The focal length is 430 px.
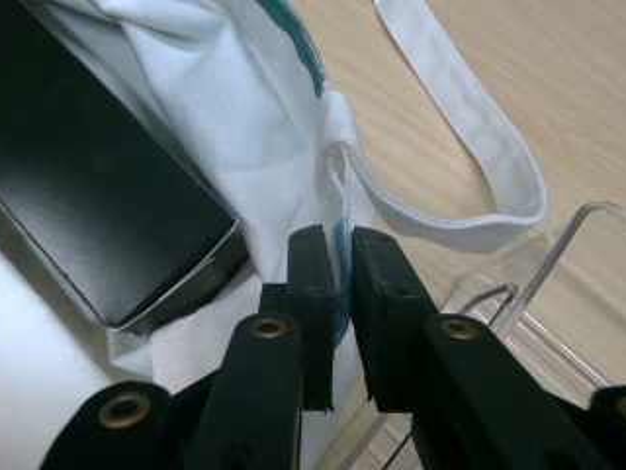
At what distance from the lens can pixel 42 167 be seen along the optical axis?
0.131 meters

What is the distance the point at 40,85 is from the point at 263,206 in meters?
0.085

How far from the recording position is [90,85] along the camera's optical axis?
5.55 inches

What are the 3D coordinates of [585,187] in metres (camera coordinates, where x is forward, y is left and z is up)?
(0.232, -0.147, 0.026)

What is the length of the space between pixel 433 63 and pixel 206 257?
17.5cm

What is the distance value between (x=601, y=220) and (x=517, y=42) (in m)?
0.119

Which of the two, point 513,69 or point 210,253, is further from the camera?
point 513,69

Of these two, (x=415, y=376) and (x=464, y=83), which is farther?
(x=464, y=83)

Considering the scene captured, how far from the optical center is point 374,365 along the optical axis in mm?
78

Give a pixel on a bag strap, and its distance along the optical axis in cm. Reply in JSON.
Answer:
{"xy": [474, 147], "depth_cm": 22.6}

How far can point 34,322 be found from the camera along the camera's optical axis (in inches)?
5.48

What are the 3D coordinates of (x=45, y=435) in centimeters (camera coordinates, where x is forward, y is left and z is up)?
(11.7, 7.6, -5.7)

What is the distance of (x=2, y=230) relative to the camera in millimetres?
161

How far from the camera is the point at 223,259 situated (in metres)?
0.129

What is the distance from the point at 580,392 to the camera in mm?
191

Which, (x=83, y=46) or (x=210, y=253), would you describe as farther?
(x=83, y=46)

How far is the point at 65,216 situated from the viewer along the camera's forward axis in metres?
0.127

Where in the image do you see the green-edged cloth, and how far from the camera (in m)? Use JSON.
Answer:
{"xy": [278, 185], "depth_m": 0.146}

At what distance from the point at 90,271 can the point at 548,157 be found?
0.230 meters
